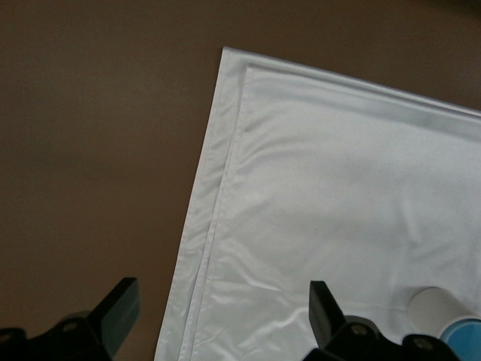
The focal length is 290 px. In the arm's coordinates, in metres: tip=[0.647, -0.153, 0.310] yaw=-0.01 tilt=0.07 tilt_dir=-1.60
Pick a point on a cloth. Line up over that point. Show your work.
Cloth: at (338, 180)
Going straight down, the gripper lands at: (236, 193)
Offset right in the picture ≈ 0.164 m
Offset up in the picture ≈ 0.018 m
Picture right, in the arm's axes = (cos(yaw), sin(yaw)) = (cos(-0.01), sin(-0.01)) = (1.000, -0.010)
Picture up, in the arm's axes = (-sin(yaw), cos(yaw)) = (0.010, 1.000)
Move = offset right × picture right + offset up × picture up = 0.164 × (1.000, -0.010) + 0.018 × (0.010, 1.000) = (0.164, 0.016) m
Goal = tip + move = (0.647, -0.153) + (0.164, 0.016) = (0.811, -0.137) m
Length of the move = √(0.164² + 0.016²) = 0.165 m
Lined up before moving (within 0.02 m)? 0.165 ≥ 0.02, so no
